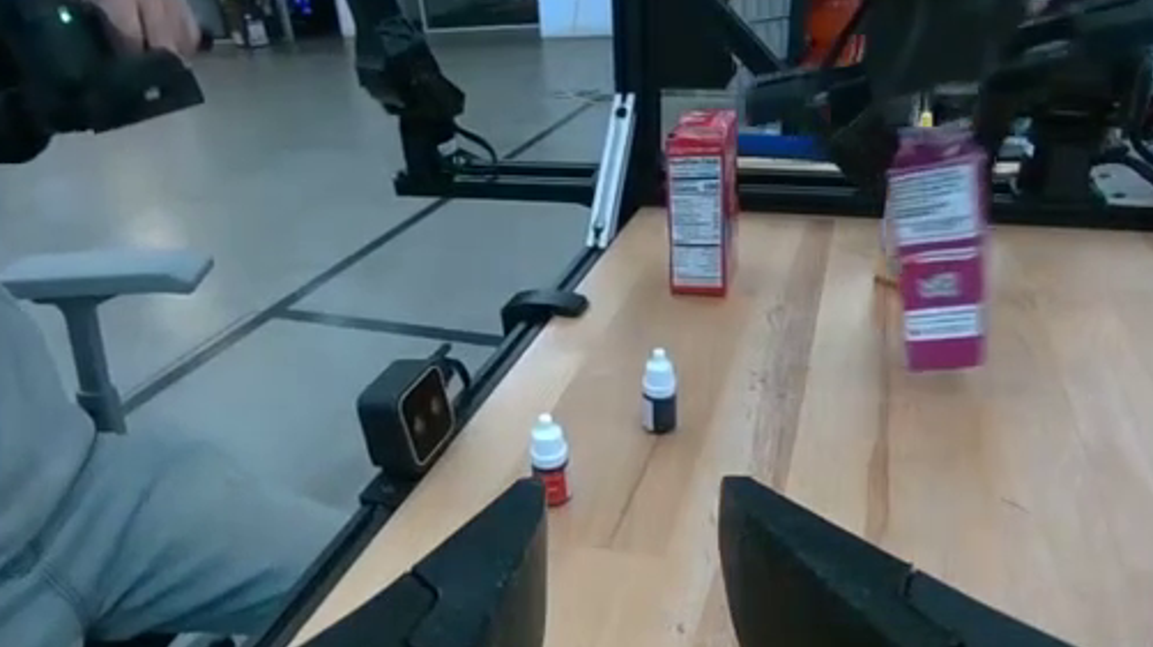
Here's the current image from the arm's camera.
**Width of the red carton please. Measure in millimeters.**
48

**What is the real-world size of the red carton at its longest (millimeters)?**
129

